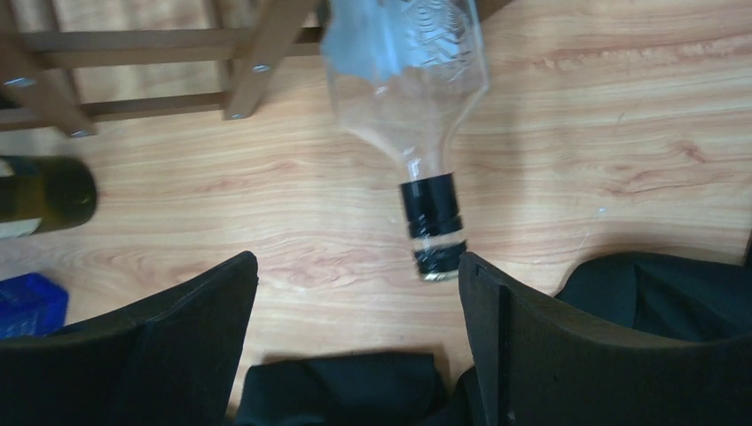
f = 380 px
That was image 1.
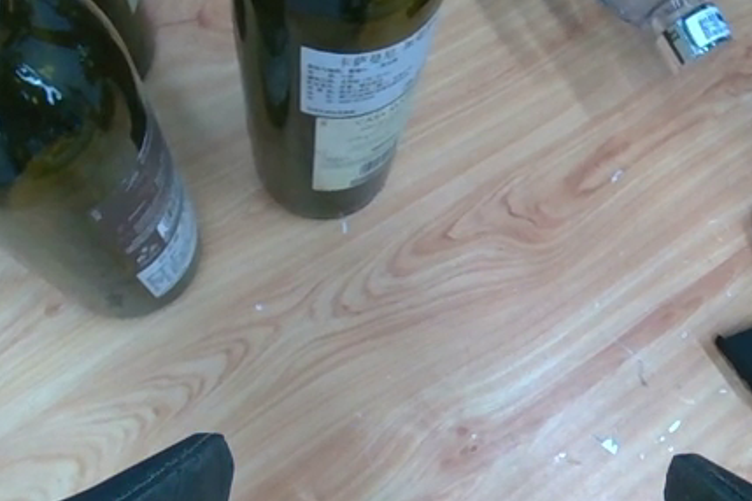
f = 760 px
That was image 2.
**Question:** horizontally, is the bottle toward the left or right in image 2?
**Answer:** left

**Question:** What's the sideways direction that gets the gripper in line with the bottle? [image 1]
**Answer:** left

